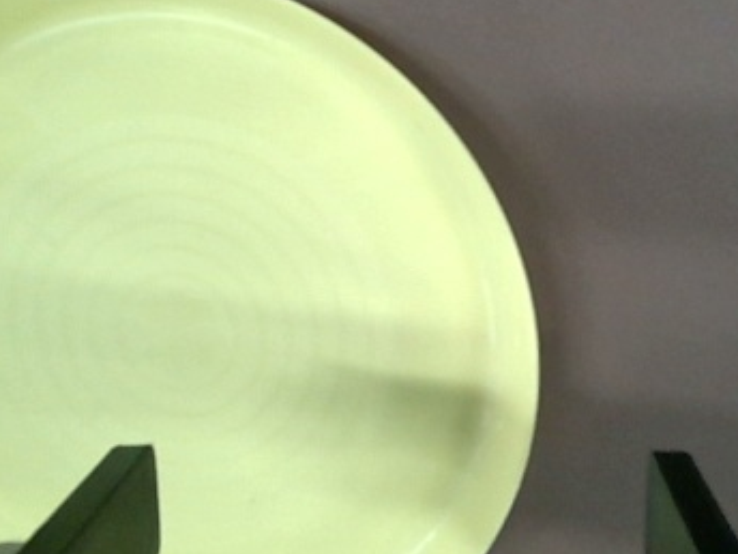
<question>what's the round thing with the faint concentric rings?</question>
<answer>A plate</answer>
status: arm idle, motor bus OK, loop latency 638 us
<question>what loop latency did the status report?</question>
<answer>638 us</answer>
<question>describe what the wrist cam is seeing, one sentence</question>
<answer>A pale yellow-green round plate, partly out of frame on the left, sits on a grey-brown surface, with two dark gripper fingertips at the bottom edge.</answer>
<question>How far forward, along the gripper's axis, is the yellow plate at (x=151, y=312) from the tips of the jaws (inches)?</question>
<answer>~1.9 inches.</answer>
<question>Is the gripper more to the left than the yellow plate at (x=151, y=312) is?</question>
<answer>No.</answer>
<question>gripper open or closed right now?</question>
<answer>Open</answer>
